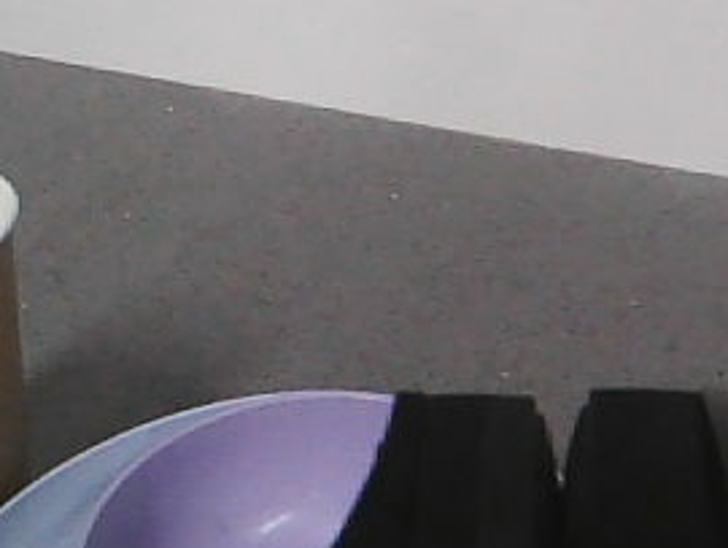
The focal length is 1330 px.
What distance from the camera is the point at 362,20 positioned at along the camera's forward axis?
2.570ft

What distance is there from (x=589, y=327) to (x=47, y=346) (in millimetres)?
239

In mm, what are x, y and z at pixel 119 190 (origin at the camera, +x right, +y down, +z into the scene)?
(-128, -45, 744)

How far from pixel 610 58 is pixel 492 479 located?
2.114 feet

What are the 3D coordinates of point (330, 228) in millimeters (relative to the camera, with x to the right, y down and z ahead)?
(-16, -23, 698)

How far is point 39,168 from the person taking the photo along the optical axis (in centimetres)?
77.0

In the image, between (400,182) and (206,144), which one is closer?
(400,182)

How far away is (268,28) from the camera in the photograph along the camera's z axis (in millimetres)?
816

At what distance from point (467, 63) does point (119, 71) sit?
0.802 feet

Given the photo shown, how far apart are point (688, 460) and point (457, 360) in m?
0.491

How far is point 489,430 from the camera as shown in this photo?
0.360 ft

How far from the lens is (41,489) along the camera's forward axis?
0.507 meters

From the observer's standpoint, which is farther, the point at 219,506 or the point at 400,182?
the point at 400,182

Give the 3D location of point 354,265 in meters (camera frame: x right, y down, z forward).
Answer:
(-0.004, -0.004, 0.664)

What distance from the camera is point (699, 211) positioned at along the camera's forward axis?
689mm

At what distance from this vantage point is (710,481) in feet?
0.337

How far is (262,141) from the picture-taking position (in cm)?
78.5

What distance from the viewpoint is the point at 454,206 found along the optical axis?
0.709 meters

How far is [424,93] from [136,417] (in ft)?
0.955

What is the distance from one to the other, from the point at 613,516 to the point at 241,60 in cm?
76.1

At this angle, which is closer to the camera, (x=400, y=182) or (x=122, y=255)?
(x=122, y=255)

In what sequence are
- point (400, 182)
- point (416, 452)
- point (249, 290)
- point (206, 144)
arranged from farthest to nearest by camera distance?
point (206, 144) > point (400, 182) > point (249, 290) > point (416, 452)

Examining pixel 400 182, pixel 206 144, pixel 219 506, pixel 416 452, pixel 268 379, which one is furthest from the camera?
pixel 206 144
